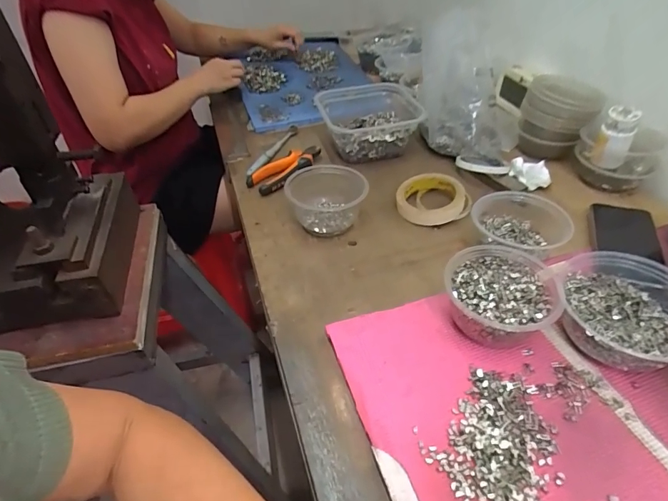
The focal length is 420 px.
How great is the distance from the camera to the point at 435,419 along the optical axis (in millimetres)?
386

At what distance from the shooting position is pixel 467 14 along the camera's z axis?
66.9cm

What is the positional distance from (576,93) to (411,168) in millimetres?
296

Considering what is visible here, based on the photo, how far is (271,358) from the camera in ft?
3.657

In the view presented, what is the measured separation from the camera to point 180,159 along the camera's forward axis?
1.069 m

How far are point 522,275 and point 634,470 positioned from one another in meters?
0.192

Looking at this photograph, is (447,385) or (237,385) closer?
(447,385)

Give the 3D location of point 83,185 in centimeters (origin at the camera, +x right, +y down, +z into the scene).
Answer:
(-32.6, -8.5, 54.4)

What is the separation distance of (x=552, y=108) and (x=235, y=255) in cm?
94.3

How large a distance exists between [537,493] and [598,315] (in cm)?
18.1

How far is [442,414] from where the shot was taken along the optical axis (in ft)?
1.279

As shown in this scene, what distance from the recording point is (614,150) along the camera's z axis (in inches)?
24.01

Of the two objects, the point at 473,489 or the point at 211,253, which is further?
the point at 211,253

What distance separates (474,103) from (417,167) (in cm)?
13.4

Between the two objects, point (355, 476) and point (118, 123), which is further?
point (118, 123)

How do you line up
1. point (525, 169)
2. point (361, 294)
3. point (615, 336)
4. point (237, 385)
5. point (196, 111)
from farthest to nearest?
point (237, 385) > point (196, 111) > point (525, 169) > point (361, 294) > point (615, 336)

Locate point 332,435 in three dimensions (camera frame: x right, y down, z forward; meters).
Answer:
(-0.001, 0.174, 0.393)

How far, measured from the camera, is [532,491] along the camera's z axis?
1.111 ft

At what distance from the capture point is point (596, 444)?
36.8 centimetres

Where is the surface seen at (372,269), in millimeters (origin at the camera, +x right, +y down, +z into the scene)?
(51, 25, 546)

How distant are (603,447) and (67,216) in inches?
26.45

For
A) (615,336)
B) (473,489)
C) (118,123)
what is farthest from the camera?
(118,123)

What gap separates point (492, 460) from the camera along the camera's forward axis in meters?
0.356
